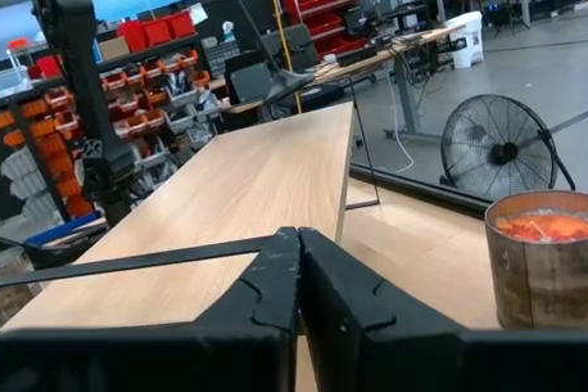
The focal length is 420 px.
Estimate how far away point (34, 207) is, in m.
3.318
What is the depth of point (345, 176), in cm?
32.6
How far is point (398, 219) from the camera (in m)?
0.535
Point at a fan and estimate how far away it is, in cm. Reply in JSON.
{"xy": [498, 151], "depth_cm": 177.1}
